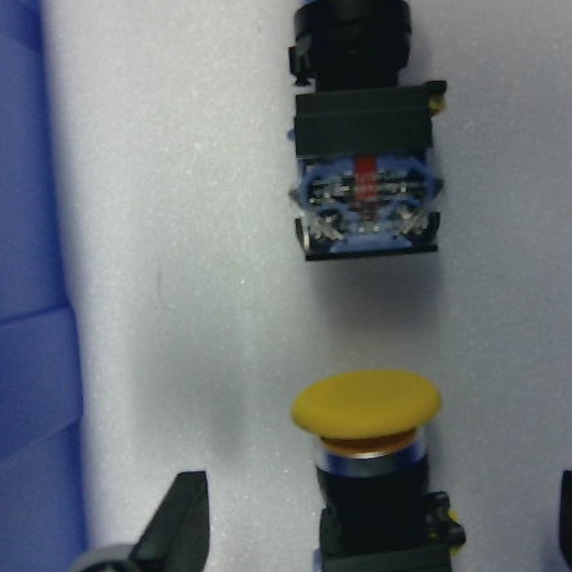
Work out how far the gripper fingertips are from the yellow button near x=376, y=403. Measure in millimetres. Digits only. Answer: 29
